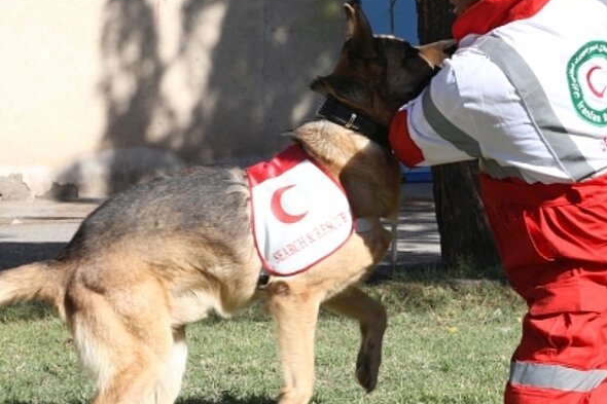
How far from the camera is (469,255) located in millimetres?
18667

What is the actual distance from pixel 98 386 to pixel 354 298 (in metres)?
1.49

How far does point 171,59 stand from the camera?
32.0m

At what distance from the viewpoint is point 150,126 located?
105 feet

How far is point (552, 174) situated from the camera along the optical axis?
929cm

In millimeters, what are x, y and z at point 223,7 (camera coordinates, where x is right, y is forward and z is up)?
(-980, 32089, 2391)

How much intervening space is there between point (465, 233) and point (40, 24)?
1327cm

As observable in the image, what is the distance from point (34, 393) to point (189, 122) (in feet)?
64.6

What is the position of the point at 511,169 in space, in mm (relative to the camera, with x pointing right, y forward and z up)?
(754, 9421, 119)

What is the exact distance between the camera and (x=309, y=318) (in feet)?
32.7

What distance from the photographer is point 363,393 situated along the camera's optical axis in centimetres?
1219

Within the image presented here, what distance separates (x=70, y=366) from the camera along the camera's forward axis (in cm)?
1387

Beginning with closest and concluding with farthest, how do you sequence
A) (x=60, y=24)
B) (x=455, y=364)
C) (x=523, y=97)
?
1. (x=523, y=97)
2. (x=455, y=364)
3. (x=60, y=24)

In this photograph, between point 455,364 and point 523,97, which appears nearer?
point 523,97

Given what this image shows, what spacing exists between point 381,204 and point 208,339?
16.9 ft

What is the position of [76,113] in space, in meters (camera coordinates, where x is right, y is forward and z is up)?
(-2.74, 31.57, 1.07)

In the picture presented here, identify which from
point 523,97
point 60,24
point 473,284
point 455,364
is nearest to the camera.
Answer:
point 523,97

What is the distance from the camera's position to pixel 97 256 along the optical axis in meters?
9.94

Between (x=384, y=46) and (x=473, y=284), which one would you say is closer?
(x=384, y=46)

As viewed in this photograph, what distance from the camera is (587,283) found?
9427 millimetres

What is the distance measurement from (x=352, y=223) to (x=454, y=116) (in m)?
0.94

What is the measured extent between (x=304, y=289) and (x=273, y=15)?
22.7m

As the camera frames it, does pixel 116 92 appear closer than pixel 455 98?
No
